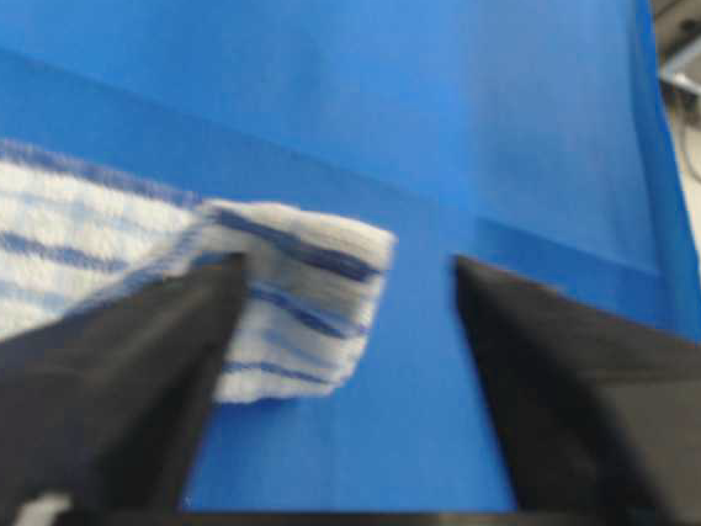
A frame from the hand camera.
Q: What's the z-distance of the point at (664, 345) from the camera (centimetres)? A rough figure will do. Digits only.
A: 10
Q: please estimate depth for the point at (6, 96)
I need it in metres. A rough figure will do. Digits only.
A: 0.22
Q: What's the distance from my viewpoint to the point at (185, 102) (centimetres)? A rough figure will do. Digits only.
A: 25
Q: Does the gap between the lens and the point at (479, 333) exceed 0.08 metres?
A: yep
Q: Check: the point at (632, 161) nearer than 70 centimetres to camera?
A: yep
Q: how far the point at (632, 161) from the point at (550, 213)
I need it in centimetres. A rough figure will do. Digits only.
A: 7
